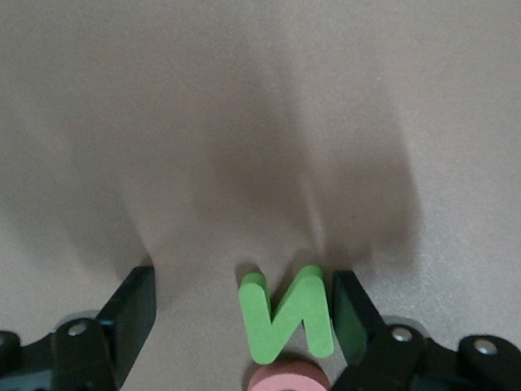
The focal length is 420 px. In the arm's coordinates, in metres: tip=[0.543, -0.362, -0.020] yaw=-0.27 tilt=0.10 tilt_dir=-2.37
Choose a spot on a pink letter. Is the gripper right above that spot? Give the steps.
Pink letter: pixel (288, 381)
Where the gripper would land: (243, 301)
Gap right in the picture ≈ 0.018 m
Gap up in the picture ≈ -0.021 m
Picture right, in the arm's axes = (cos(yaw), sin(yaw)) = (cos(-0.27), sin(-0.27)) = (0.964, -0.267)
Picture up, in the arm's axes = (-sin(yaw), cos(yaw)) = (0.267, 0.964)
Move = gap right × picture right + gap up × picture up = 0.018 × (0.964, -0.267) + (-0.021) × (0.267, 0.964) = (0.012, -0.025) m
Goal = tip + move = (0.543, -0.362) + (0.012, -0.025) = (0.555, -0.387) m
Distance to move = √(0.012² + (-0.025)²) = 0.028 m
Lined up (within 0.02 m)? 0.028 ≥ 0.02, so no
